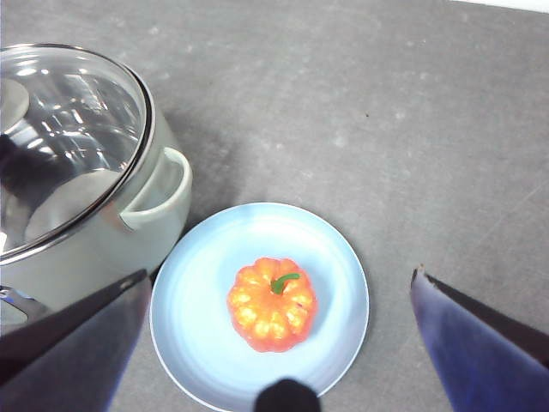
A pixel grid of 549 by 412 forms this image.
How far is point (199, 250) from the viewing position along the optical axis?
400 millimetres

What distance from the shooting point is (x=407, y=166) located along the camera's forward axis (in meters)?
0.45

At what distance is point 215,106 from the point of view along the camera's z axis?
1.708 ft

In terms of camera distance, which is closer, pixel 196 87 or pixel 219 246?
pixel 219 246

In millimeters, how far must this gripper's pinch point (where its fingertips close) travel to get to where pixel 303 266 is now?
262

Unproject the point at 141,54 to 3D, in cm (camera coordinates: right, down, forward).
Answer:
(-21.0, -22.7, 58.6)

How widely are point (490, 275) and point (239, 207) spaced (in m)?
0.26

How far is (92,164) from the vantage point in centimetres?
45.2

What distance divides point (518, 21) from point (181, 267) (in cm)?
60.0

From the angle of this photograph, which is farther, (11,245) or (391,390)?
(11,245)

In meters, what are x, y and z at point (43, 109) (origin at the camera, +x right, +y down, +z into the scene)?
(-0.245, -0.098, 0.400)

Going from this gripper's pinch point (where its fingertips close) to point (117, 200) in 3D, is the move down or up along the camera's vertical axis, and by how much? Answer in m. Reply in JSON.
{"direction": "up", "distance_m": 0.029}

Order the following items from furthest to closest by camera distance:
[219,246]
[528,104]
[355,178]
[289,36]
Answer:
[289,36], [528,104], [355,178], [219,246]

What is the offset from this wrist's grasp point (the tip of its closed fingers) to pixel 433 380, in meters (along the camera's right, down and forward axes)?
(0.036, 0.016, -0.041)

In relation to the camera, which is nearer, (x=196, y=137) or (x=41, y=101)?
(x=41, y=101)

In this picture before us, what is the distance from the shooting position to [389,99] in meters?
0.51

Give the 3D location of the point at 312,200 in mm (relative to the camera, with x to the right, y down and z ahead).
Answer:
(35, -5, 436)

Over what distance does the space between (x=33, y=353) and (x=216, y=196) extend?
0.39 m

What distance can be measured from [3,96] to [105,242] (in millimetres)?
139

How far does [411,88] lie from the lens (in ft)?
1.70

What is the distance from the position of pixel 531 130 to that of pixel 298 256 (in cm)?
32.4

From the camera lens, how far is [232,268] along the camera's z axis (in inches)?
15.55

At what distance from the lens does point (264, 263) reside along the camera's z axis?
33.9 cm

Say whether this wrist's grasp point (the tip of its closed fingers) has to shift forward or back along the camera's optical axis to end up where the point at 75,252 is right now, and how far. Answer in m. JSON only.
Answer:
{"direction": "forward", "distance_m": 0.153}

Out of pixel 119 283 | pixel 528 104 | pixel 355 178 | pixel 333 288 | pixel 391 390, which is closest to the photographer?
pixel 119 283

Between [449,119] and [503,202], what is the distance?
0.413 ft

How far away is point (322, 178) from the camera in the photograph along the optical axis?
45.1 centimetres
